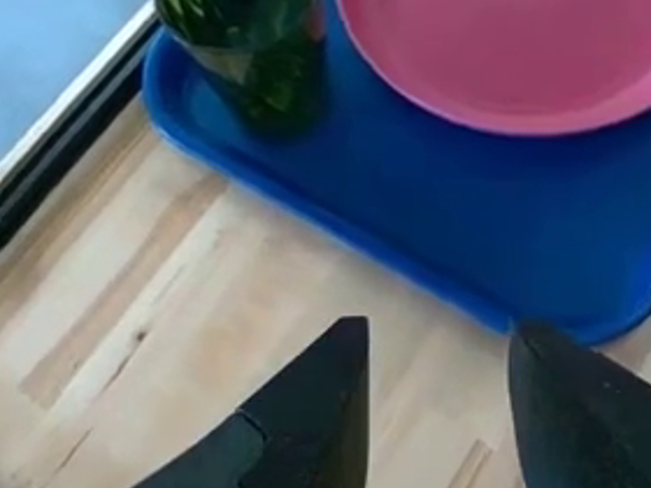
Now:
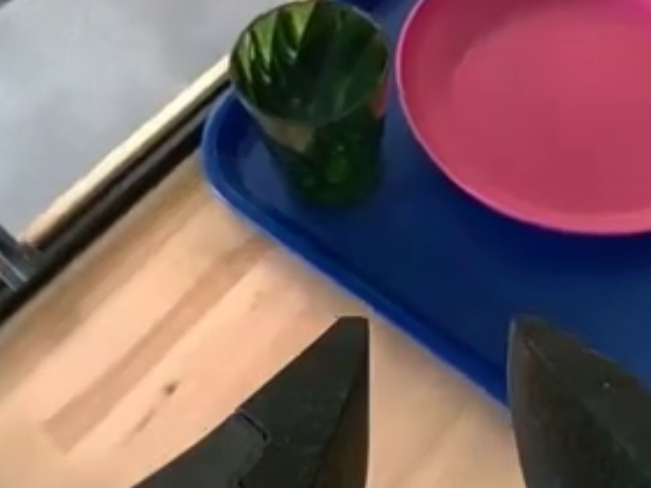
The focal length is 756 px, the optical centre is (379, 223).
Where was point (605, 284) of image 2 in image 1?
[566, 184]
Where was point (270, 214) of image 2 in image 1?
[221, 149]
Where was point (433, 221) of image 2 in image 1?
[388, 139]
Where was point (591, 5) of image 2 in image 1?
out of view
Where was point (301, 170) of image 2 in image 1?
[244, 101]
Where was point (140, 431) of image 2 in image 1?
[116, 379]
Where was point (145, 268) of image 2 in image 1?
[101, 217]
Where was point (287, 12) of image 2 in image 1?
out of view
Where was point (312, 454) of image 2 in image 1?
on the gripper
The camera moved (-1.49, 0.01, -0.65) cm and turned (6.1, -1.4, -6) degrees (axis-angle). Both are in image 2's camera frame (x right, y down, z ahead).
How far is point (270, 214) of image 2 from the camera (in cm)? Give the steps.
Same point in image 1: (221, 149)
Lens distortion: small
Corrected for the turn = (221, 149) rotated by (-6.1, 1.4, 6) degrees = (245, 215)
Parallax in x = 245 − 270 = -25 px
Pixels from centre = 245 − 379 = -134 px
Depth = (focal length × move right − pixels from centre × move ahead) ÷ parallax = (756 × (-1.49) − (-134) × (-0.65)) ÷ (-25) = (-1126.44 − 87.1) ÷ (-25) = -1213.54 ÷ (-25) = 48.5 cm
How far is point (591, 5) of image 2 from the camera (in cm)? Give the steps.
Same point in image 1: out of view, so can't triangulate
Depth ≈ 56.1 cm
